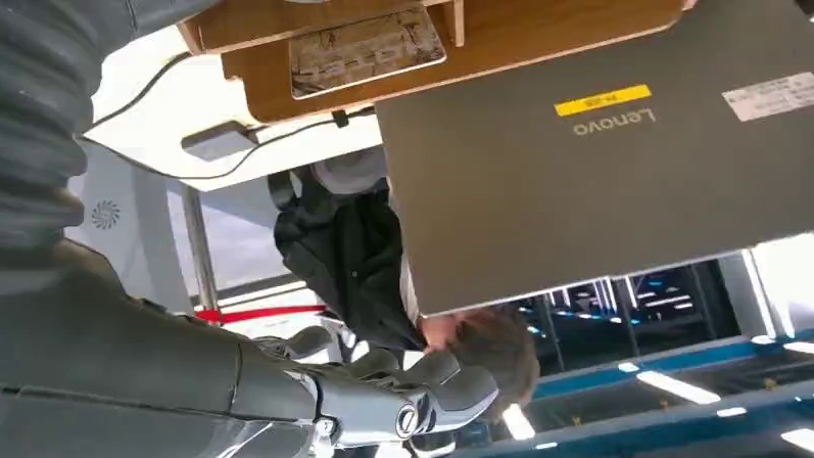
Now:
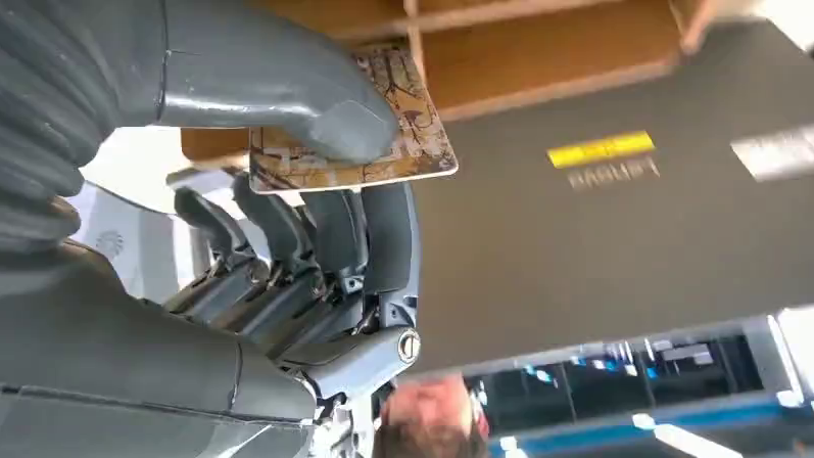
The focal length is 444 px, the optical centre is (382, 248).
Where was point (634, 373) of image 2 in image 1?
[618, 320]
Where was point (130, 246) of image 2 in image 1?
[126, 220]
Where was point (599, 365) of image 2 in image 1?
[584, 314]
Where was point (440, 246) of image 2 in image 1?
[459, 195]
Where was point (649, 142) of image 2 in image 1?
[646, 92]
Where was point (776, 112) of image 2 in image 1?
[764, 60]
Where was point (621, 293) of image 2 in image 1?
[623, 230]
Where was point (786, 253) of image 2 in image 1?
[768, 189]
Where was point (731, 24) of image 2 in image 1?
out of view
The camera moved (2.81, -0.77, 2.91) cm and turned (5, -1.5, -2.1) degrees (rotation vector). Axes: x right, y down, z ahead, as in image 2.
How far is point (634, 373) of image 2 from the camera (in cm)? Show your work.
Match in image 1: (618, 320)
Lens distortion: small
Corrected for the turn = (618, 320) rotated by (-5, 1.5, 2.1) degrees = (634, 371)
Parallax in y = 371 - 373 = -2 px, too small to triangulate
Estimated depth: about 523.3 cm
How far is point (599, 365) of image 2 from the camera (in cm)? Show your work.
Match in image 1: (584, 314)
Lens distortion: small
Corrected for the turn = (584, 314) rotated by (-5, 1.5, 2.1) degrees = (599, 363)
Parallax in y = 363 - 365 = -2 px, too small to triangulate
Estimated depth: about 532.3 cm
